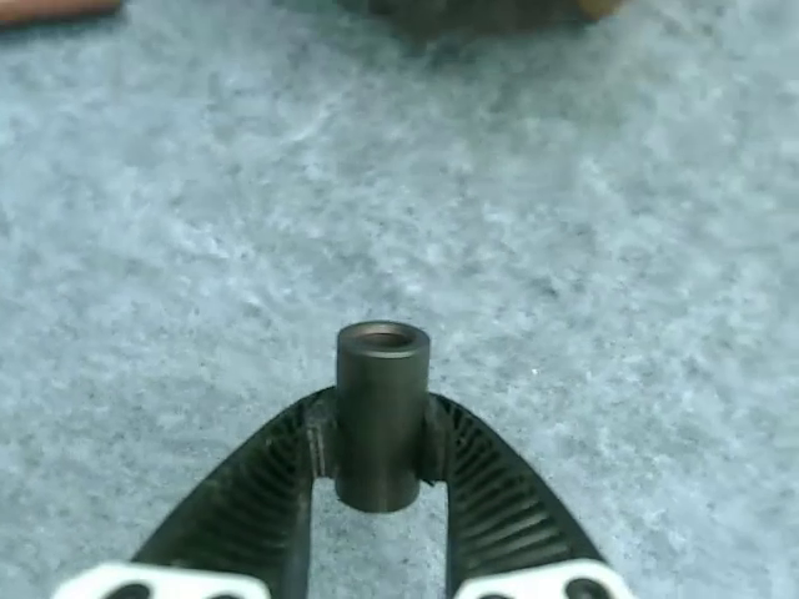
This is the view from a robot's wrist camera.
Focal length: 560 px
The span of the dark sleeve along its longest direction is 1.5 in.
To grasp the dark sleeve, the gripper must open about 0.7 in.
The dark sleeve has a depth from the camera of 4.1 in.
